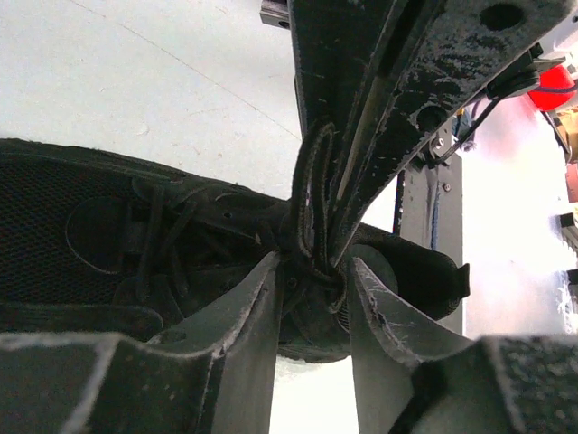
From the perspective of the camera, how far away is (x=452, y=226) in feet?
1.494

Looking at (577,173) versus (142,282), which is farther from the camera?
(577,173)

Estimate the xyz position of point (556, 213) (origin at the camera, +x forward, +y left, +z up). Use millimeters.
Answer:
(743, -543, 6)

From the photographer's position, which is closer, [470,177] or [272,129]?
[272,129]

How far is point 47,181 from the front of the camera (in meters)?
0.152

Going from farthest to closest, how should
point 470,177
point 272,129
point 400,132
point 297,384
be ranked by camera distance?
point 470,177 → point 272,129 → point 297,384 → point 400,132

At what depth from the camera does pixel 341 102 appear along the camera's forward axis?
0.097m

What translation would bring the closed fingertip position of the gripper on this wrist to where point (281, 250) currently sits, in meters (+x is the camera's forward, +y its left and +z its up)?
(0.022, 0.012, 0.003)

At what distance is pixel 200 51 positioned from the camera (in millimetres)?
292

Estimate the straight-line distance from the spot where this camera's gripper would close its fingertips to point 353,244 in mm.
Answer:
70

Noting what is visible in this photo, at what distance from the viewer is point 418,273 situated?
0.798ft

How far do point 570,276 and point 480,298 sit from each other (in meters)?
0.380

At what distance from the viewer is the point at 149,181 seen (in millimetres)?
171

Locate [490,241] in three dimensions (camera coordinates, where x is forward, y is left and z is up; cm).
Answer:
(51.4, -27.9, -3.4)

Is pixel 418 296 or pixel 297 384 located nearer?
pixel 418 296

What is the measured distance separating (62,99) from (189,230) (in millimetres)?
125

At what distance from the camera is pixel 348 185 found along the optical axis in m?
0.119

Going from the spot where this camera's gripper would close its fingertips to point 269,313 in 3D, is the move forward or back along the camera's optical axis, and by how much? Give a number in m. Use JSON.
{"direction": "back", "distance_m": 0.042}

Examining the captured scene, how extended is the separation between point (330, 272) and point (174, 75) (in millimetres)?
197

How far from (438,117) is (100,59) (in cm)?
22.4

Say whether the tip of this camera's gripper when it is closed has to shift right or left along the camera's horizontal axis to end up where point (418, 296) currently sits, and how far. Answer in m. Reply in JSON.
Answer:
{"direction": "right", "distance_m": 0.075}

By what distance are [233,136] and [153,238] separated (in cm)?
15.2

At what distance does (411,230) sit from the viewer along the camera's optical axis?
0.404 m

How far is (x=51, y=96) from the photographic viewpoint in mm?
222

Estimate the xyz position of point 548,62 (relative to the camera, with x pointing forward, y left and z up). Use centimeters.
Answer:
(37.1, -26.3, 15.6)

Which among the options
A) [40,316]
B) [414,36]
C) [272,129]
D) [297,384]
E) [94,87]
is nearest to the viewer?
[414,36]

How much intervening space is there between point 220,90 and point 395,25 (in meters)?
0.237
